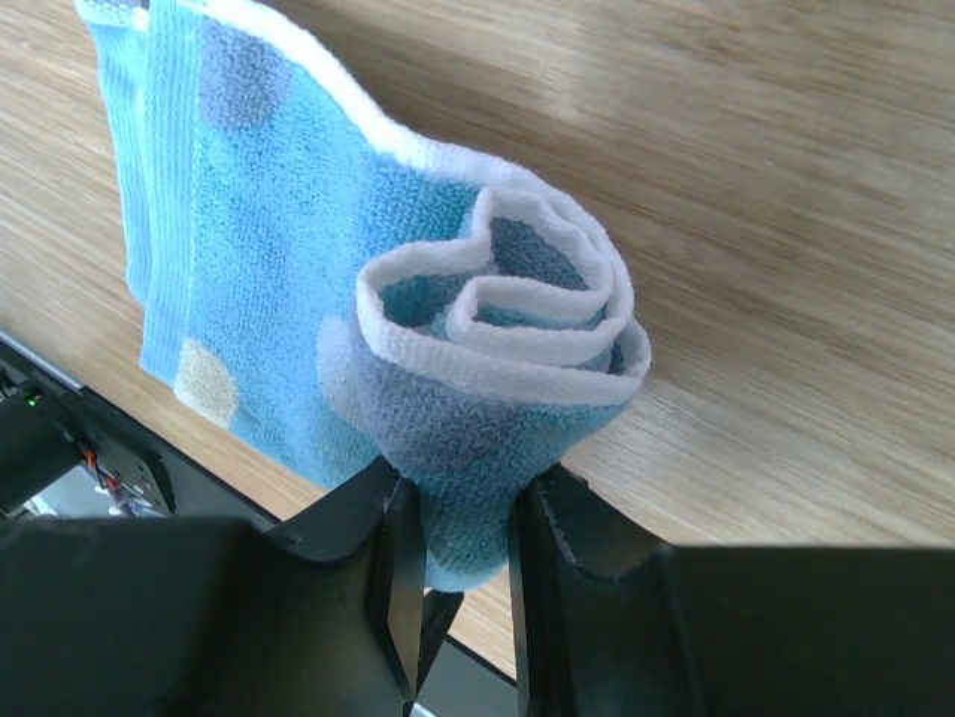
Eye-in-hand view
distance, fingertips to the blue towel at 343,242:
2 in
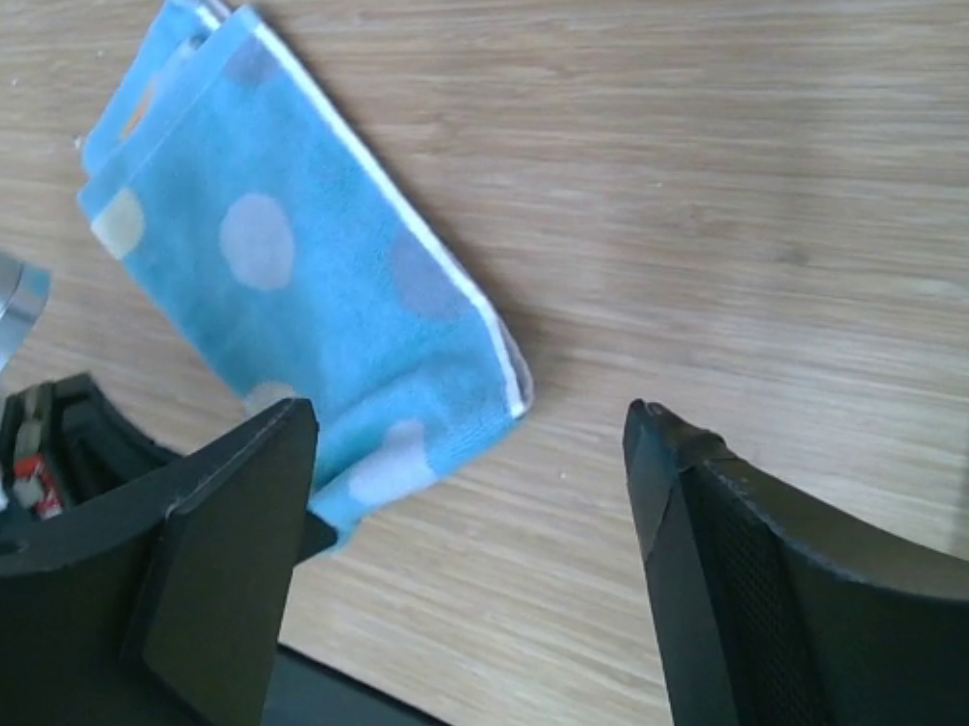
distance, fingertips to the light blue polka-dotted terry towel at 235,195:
9 in
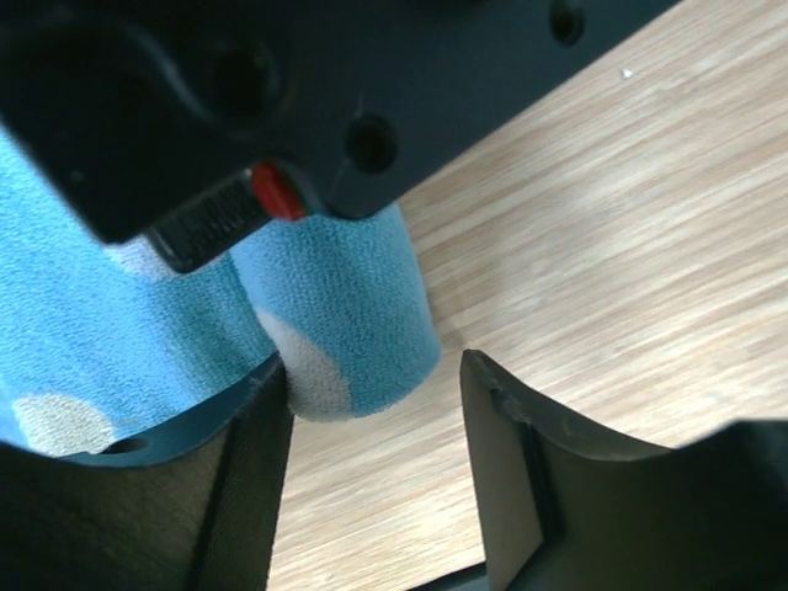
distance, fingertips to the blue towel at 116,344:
3 in
